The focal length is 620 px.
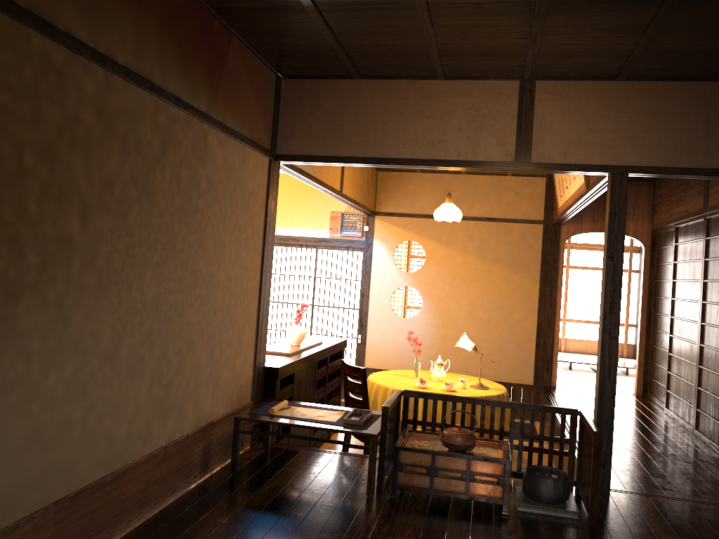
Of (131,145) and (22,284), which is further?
(131,145)

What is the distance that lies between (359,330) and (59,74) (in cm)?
628

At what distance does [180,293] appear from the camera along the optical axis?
3212 millimetres

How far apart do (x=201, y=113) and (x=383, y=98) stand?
56.9 inches

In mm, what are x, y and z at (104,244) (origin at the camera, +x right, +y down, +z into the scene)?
(-1049, -28, 2559)

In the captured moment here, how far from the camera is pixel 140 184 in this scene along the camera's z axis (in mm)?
2788

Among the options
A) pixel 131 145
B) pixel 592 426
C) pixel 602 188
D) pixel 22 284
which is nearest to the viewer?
pixel 22 284

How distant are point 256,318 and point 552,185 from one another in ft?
15.9

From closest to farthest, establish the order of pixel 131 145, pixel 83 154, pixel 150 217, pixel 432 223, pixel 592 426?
pixel 83 154
pixel 131 145
pixel 150 217
pixel 592 426
pixel 432 223

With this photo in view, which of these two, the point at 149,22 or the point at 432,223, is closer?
the point at 149,22

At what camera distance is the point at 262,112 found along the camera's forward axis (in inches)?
164

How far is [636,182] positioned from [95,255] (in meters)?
6.79

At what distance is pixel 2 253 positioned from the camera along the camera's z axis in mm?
2030

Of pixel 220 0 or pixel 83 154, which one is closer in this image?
pixel 83 154

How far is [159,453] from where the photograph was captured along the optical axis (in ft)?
10.1

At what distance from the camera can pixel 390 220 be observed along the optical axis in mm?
8174

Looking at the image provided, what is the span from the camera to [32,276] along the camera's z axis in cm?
217

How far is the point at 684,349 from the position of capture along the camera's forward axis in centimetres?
607

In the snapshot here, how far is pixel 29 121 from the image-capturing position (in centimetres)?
211

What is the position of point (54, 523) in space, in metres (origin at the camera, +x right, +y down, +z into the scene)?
(-1.15, 1.03, 2.35)

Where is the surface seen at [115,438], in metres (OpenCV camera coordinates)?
(-1.07, 0.82, 2.72)

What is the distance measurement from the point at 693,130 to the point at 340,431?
2842 millimetres

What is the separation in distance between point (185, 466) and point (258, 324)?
1174 mm
